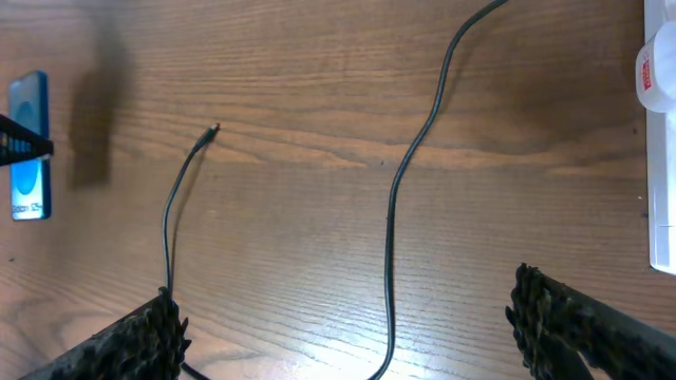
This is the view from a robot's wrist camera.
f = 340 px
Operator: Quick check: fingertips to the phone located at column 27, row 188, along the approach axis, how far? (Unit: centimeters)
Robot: Approx. 24.0 centimeters.
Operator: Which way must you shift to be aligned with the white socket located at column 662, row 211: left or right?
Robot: Right for the white socket located at column 662, row 211.
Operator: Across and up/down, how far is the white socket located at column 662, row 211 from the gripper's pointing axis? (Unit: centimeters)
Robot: You'd move 20.4 centimeters to the right and 3.0 centimeters down.
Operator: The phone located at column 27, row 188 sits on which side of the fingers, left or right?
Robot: Left!
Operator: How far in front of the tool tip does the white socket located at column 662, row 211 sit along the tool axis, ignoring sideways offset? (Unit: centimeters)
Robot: Still 11.7 centimeters.
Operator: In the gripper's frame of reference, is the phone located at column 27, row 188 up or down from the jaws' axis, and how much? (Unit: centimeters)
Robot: The up/down offset of the phone located at column 27, row 188 from the tool axis, in the gripper's own frame, is 7.2 centimeters down.
